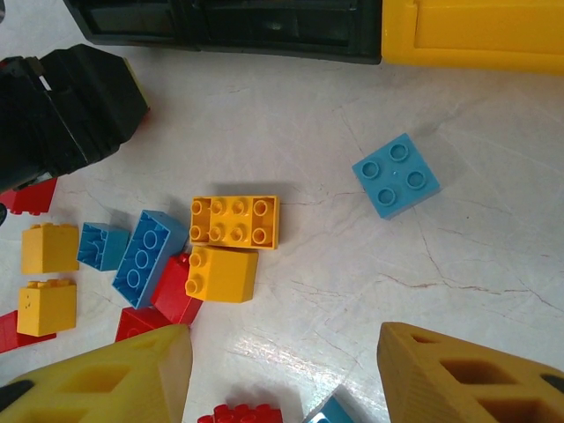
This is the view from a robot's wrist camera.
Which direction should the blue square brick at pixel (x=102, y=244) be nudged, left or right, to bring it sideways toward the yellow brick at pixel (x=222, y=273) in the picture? Right.
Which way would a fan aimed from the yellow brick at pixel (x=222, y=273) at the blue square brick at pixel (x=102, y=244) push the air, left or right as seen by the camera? Left.
